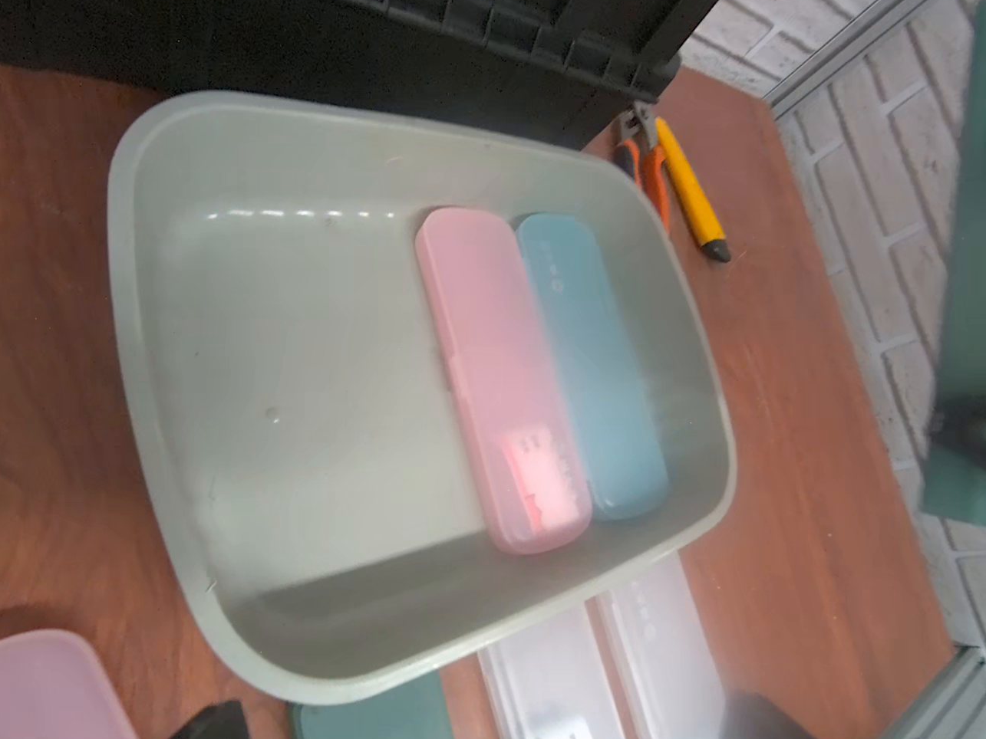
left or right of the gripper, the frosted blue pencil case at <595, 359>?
Hmm, right.
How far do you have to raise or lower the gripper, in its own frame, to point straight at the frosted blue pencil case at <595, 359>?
Shift 4.2cm down.
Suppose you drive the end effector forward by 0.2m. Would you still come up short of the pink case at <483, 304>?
yes
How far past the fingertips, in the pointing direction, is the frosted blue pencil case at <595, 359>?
29.5cm or so.
